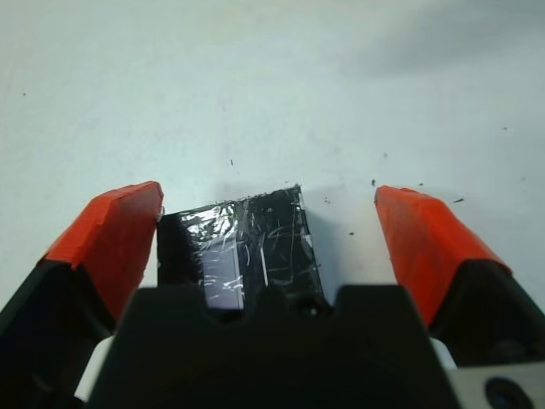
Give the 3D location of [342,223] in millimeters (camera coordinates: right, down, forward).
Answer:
(31, 9, 134)

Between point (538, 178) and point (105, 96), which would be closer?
point (538, 178)

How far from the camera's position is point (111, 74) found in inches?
7.74

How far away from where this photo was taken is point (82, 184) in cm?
16.9

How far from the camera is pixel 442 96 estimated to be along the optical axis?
0.486 ft

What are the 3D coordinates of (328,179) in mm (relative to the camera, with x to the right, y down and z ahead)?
(26, -12, 143)

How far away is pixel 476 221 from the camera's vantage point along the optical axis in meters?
0.124

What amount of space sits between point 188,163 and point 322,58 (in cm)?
9.3

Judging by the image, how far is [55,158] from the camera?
0.180 m

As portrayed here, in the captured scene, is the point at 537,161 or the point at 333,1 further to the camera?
the point at 333,1

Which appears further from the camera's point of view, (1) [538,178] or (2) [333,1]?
(2) [333,1]

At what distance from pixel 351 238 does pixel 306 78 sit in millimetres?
91

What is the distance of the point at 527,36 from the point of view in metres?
0.151

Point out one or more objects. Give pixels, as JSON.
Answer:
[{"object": "lid", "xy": [248, 246]}]

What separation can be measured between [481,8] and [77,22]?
260 millimetres

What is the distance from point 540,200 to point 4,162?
285mm

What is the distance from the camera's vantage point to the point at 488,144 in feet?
0.443

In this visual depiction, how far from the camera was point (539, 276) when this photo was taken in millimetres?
113
